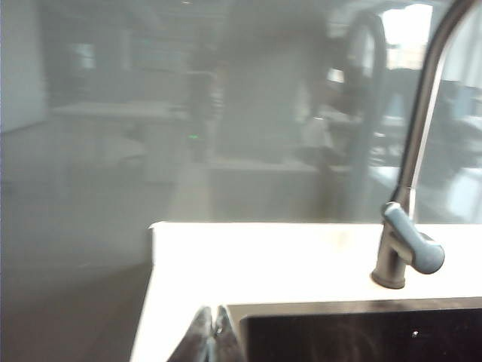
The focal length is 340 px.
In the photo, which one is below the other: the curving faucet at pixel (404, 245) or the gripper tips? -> The gripper tips.
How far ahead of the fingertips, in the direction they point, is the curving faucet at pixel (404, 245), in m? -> 0.264 metres.
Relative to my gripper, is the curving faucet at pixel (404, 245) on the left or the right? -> Right.
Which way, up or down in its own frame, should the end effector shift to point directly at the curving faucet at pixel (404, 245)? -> Down.
